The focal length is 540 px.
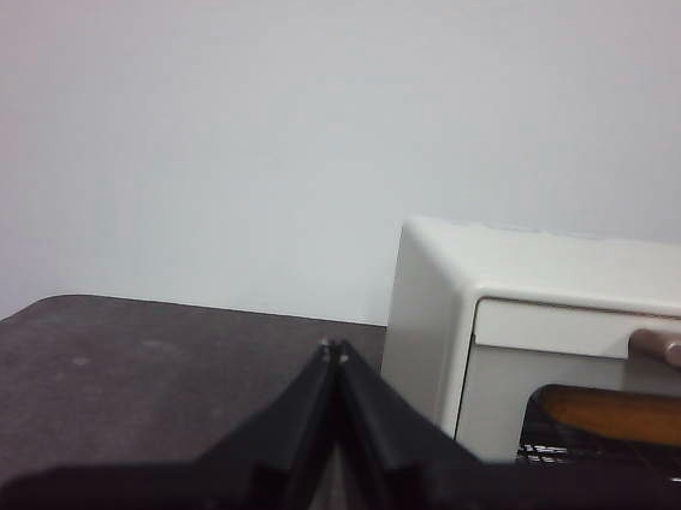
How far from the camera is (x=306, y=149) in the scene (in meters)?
0.734

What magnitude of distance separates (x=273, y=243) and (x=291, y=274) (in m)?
0.052

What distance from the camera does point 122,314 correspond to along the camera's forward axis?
71.7cm

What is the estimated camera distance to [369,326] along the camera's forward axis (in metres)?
0.782

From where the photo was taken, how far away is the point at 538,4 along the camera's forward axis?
27.41 inches

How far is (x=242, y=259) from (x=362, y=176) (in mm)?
204

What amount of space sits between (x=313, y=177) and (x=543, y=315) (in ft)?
1.694

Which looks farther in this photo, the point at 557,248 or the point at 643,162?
the point at 643,162

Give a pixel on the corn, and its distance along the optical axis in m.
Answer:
(628,416), 0.325 m

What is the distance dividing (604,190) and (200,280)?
573 mm

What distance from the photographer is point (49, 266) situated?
760mm

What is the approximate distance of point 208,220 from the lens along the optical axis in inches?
29.60

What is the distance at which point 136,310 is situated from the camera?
733 mm

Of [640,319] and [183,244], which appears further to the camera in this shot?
[183,244]

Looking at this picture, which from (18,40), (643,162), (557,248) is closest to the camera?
(557,248)

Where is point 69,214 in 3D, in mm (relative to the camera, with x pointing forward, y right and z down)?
(745, -370, -55)

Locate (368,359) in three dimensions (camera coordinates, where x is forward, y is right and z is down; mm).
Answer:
(663, 34, 126)

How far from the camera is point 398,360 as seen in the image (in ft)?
1.333
